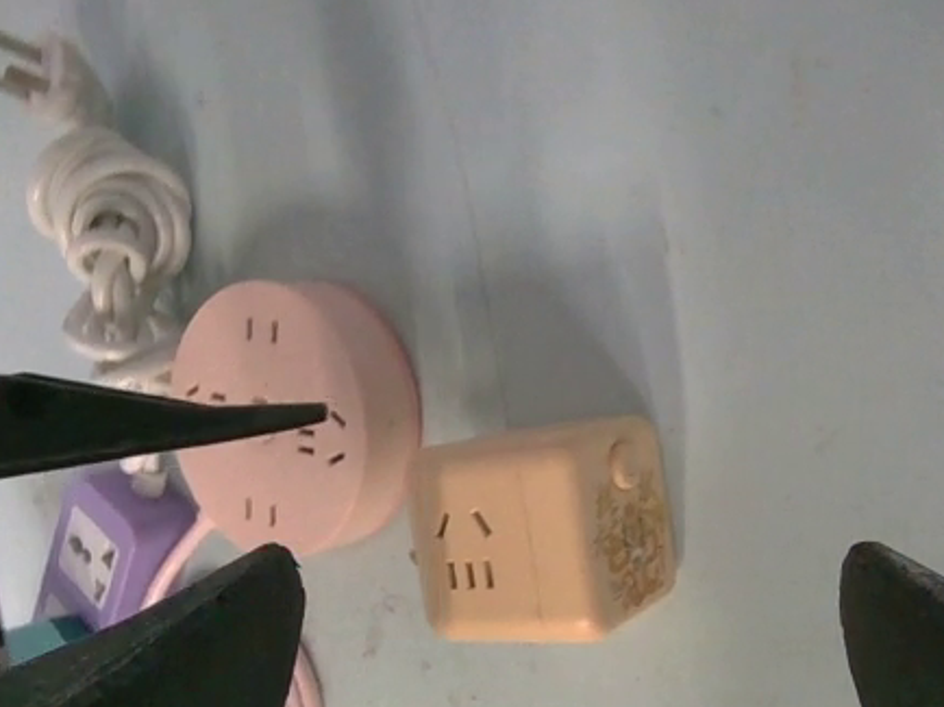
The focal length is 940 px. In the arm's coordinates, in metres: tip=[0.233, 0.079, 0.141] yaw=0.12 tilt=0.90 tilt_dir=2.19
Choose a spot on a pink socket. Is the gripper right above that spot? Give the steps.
Pink socket: at (283, 344)
Where the gripper would land: (825, 458)
Offset right in the image ≈ -0.178 m
Offset up in the image ≈ 0.033 m
Image right, in the arm's axes = (cos(yaw), sin(yaw)) = (cos(0.12), sin(0.12)) = (0.993, 0.120)
Image up, in the arm's axes = (-sin(yaw), cos(yaw)) = (-0.120, 0.993)
Move = offset right · image right + offset up · image up = -0.178 · (0.993, 0.120) + 0.033 · (-0.120, 0.993) = (-0.181, 0.011) m
Target = tip + move = (0.233, 0.079) + (-0.181, 0.011) = (0.052, 0.090) m
Length of the move = √((-0.181)² + 0.011²) = 0.181 m
Lined up (within 0.02 m)? 0.181 ≥ 0.02, so no
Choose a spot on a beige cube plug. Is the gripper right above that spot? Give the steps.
Beige cube plug: at (540, 518)
Where the gripper would land: (825, 458)
Offset right in the image ≈ -0.057 m
Offset up in the image ≈ -0.012 m
Image right, in the arm's axes = (cos(yaw), sin(yaw)) = (cos(0.12), sin(0.12)) = (0.993, 0.120)
Image up, in the arm's axes = (-sin(yaw), cos(yaw)) = (-0.120, 0.993)
Move = offset right · image right + offset up · image up = -0.057 · (0.993, 0.120) + (-0.012) · (-0.120, 0.993) = (-0.055, -0.019) m
Target = tip + move = (0.233, 0.079) + (-0.055, -0.019) = (0.178, 0.060) m
Length of the move = √((-0.055)² + (-0.019)²) = 0.058 m
Lined up (within 0.02 m)? 0.058 ≥ 0.02, so no
